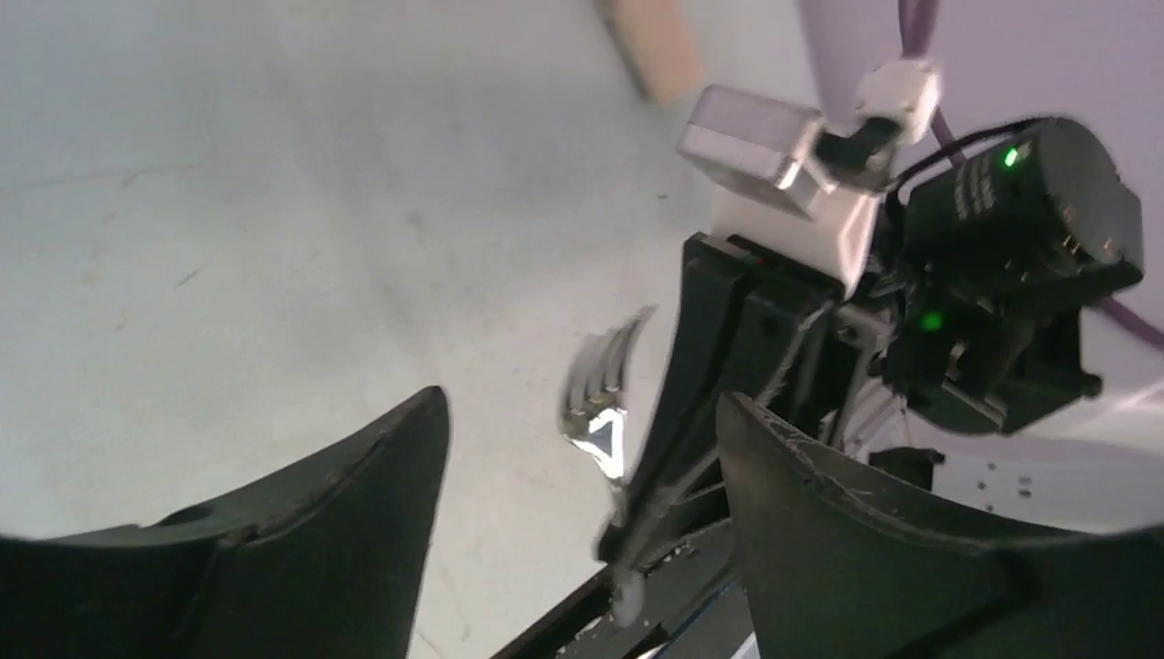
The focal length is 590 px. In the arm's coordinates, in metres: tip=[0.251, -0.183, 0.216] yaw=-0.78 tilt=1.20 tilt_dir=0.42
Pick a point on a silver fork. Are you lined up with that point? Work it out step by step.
Silver fork: at (604, 398)
Spot straight below the gripper: (308, 419)
Gap right in the image: about 0.033 m
Gap up in the image: about 0.003 m
Image right, in the arm's axes = (cos(yaw), sin(yaw)) = (cos(-0.78), sin(-0.78)) = (0.711, -0.703)
Image up, in the arm's axes = (-sin(yaw), cos(yaw)) = (0.703, 0.711)
Move = gap right * image right + gap up * image up = 0.033 * (0.711, -0.703) + 0.003 * (0.703, 0.711) = (0.026, -0.021) m
Goal = tip + move = (0.251, -0.183) + (0.026, -0.021) = (0.277, -0.204) m
Distance to move = sqrt(0.026^2 + (-0.021)^2) = 0.033 m
Lined up (within 0.02 m)? 0.033 >= 0.02, so no
